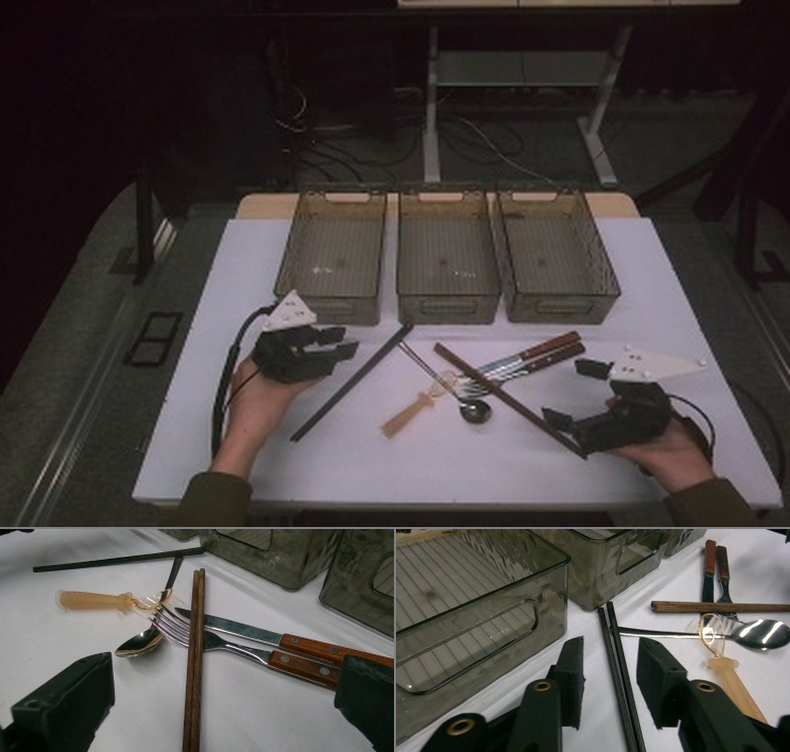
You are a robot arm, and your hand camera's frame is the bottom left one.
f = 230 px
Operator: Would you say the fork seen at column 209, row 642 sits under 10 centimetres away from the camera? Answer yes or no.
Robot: No
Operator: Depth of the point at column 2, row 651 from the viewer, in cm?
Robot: 22.3 centimetres from the camera.
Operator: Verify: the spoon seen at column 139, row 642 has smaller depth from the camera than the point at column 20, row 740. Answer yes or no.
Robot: No
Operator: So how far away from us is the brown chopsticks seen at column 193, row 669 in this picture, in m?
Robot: Somewhere near 0.173 metres.
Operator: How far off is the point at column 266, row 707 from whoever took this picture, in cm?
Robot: Maybe 15.1 centimetres.
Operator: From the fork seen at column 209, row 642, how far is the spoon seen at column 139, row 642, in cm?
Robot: About 5.7 centimetres.
